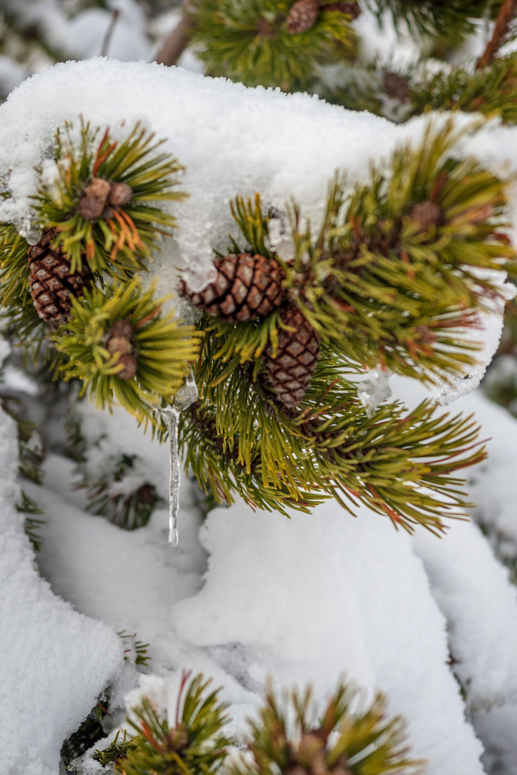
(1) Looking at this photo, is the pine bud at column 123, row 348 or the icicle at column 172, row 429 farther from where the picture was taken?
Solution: The icicle
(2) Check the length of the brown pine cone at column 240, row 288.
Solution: 3.6 cm
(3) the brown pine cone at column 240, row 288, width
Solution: 2.4 cm
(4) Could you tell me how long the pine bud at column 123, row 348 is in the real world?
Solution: 2.1 cm
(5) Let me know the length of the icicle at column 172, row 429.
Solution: 7.6 cm
